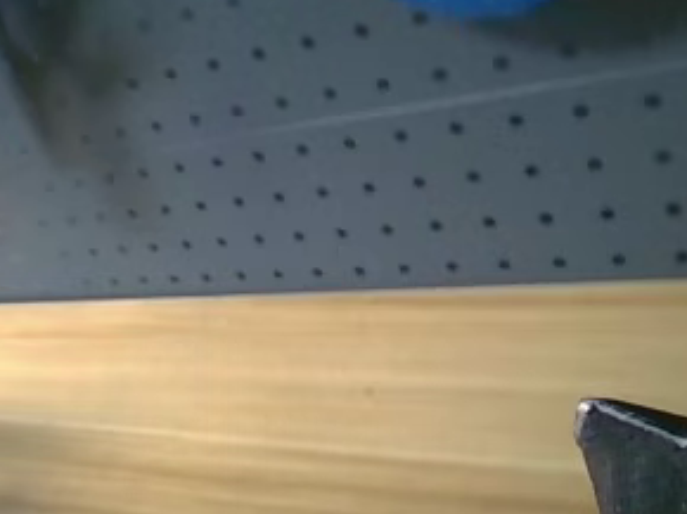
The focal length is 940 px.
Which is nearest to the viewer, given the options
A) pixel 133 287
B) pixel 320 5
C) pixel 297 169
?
pixel 320 5

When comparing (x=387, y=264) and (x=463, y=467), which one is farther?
(x=387, y=264)

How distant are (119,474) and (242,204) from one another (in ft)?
0.489

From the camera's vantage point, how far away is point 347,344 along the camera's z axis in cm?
46.1

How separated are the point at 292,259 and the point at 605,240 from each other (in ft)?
0.497

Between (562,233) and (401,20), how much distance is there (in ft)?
0.392

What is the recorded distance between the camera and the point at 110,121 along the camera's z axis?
45.3 cm

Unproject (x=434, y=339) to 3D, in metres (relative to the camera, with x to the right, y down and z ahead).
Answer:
(0.041, 0.039, 0.443)

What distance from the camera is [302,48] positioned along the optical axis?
1.275 feet

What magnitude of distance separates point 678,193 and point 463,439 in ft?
0.412

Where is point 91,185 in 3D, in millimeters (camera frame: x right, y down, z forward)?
(-135, -39, 495)

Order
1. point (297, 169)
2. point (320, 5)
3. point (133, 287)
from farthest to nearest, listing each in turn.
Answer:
point (133, 287) → point (297, 169) → point (320, 5)

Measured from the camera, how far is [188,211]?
1.599 feet

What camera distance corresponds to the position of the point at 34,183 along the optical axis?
50.9 centimetres

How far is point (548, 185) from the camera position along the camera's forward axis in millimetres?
406

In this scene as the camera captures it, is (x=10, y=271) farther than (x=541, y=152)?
Yes

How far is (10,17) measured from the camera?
0.421 m

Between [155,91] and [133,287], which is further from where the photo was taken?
[133,287]

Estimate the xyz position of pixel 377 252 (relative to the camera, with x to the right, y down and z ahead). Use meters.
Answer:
(0.015, -0.002, 0.464)

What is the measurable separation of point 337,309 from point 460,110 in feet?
0.445

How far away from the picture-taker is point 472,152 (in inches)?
15.95

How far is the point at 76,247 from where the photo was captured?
1.781 feet
